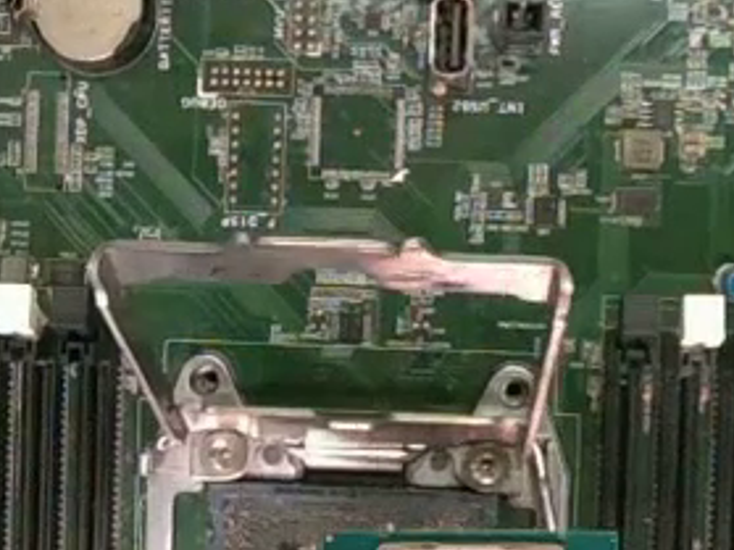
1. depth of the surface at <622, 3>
About 7.3 inches from the camera.
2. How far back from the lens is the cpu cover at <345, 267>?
Its depth is about 7.4 inches.
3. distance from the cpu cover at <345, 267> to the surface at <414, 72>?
It's about 1.5 inches.
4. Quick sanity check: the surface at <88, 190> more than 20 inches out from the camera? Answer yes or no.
no
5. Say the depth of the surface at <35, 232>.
About 7.6 inches.
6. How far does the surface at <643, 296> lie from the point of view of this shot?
Roughly 6.6 inches from the viewpoint.
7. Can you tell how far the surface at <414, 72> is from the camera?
It's about 7.4 inches away.
